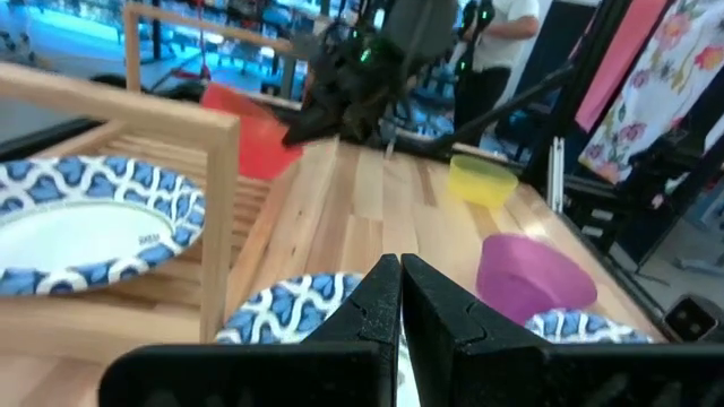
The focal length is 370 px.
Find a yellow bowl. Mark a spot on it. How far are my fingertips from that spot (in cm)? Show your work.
Where the fingertips would meet: pixel (399, 271), depth ~ 11.0 cm
Yellow bowl: pixel (483, 182), depth ~ 61.5 cm
Ahead = object depth - fingertip depth = 61.5 - 11.0 = 50.5 cm
Right of the fingertips ~ 18.8 cm
Down from the fingertips ~ -6.1 cm
Total distance = sqrt(ahead**2 + right**2 + down**2) = sqrt(50.5**2 + 18.8**2 + (-6.1)**2) = 54.2 cm
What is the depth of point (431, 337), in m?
0.072
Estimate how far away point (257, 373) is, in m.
0.035
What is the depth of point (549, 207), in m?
0.708
